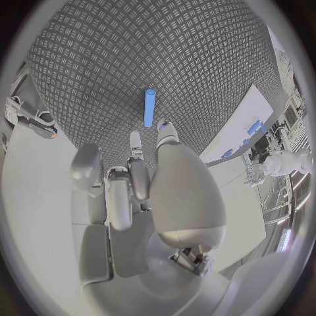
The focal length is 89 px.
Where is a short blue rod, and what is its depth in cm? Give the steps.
Position in the image: (149, 107)
Opposite edges: (148, 126), (150, 89)
Apparent size = √((150 - 148)² + (126 - 89)²) = 37 px
True size ≈ 5.1 cm
Distance from the camera = focal length × true size / apparent size = 89 × 5.1 / 37 = 12.3 cm
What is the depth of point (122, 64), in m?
0.077
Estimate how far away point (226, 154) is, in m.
0.416
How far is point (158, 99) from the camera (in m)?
0.128
